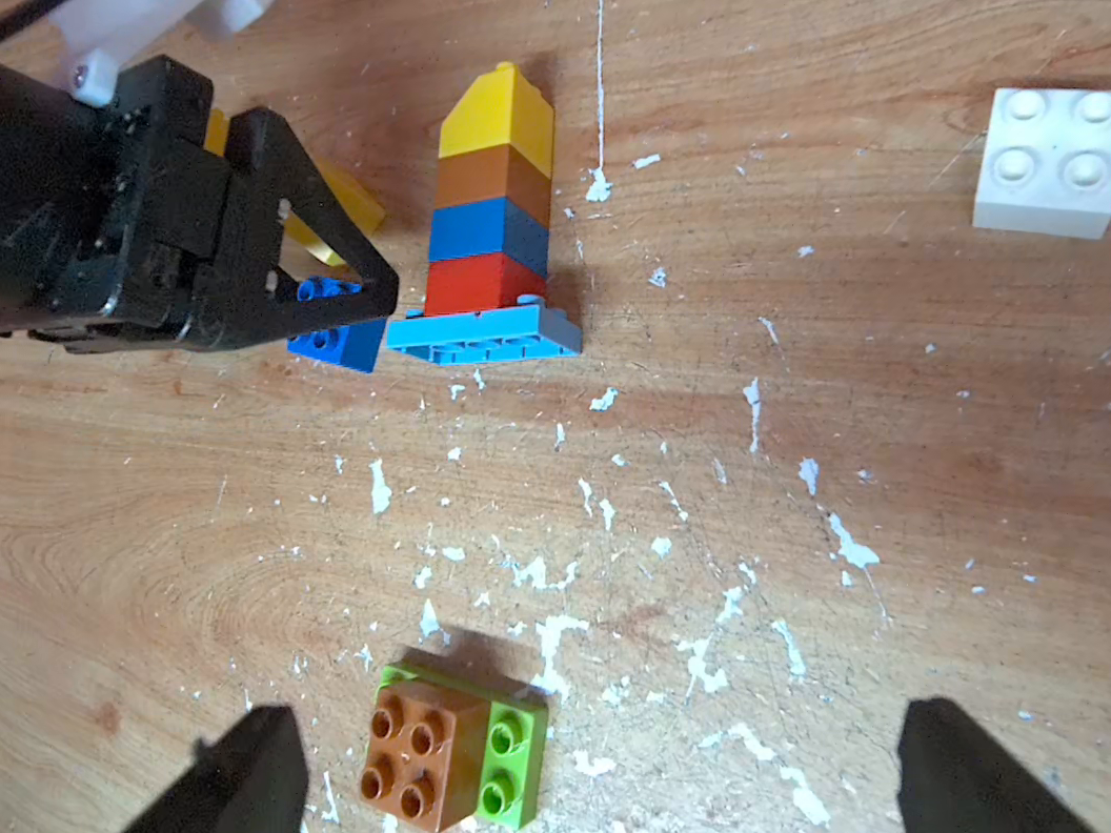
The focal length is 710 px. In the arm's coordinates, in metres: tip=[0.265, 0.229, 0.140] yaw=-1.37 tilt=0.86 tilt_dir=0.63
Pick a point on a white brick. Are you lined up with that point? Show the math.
White brick: pixel (1052, 162)
Going straight down, the gripper lands at: (795, 648)
Offset right in the image ~ 0.081 m
Offset up in the image ~ 0.117 m
Image right, in the arm's axes = (cos(yaw), sin(yaw)) = (cos(-1.37), sin(-1.37)) = (0.199, -0.980)
Image up, in the arm's axes = (-sin(yaw), cos(yaw)) = (0.980, 0.199)
Move = offset right * image right + offset up * image up = 0.081 * (0.199, -0.980) + 0.117 * (0.980, 0.199) = (0.131, -0.056) m
Goal = tip + move = (0.265, 0.229) + (0.131, -0.056) = (0.396, 0.173) m
Distance to move = sqrt(0.131**2 + (-0.056)**2) = 0.142 m
Lined up (within 0.02 m)? 0.142 >= 0.02, so no
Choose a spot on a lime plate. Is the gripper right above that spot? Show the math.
Lime plate: pixel (508, 765)
Going straight down, the gripper lands at: (795, 648)
Offset right in the image ~ -0.090 m
Offset up in the image ~ -0.036 m
Image right, in the arm's axes = (cos(yaw), sin(yaw)) = (cos(-1.37), sin(-1.37)) = (0.199, -0.980)
Image up, in the arm's axes = (-sin(yaw), cos(yaw)) = (0.980, 0.199)
Move = offset right * image right + offset up * image up = -0.090 * (0.199, -0.980) + (-0.036) * (0.980, 0.199) = (-0.053, 0.081) m
Goal = tip + move = (0.265, 0.229) + (-0.053, 0.081) = (0.212, 0.310) m
Distance to move = sqrt((-0.053)**2 + 0.081**2) = 0.097 m
Lined up (within 0.02 m)? 0.097 >= 0.02, so no
